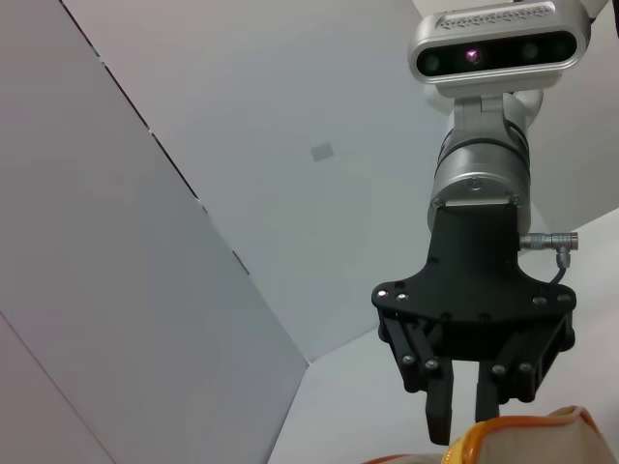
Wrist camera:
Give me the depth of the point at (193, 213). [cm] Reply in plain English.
The camera depth at the point at (193, 213) is 82.9 cm.
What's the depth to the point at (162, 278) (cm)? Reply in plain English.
The range from the camera to the point at (162, 278) is 68.9 cm.
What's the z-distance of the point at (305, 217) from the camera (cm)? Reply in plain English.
Seen from the camera, the point at (305, 217) lies at a depth of 84.1 cm.
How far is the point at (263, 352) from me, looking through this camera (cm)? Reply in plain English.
Looking through the camera, the point at (263, 352) is about 80.6 cm away.
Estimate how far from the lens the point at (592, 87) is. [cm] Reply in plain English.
From the lens, the point at (592, 87) is about 72.0 cm away.
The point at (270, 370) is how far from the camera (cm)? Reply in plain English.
The point at (270, 370) sits 79.8 cm from the camera.
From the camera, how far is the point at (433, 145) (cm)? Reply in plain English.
The distance from the camera to the point at (433, 145) is 77.8 cm.
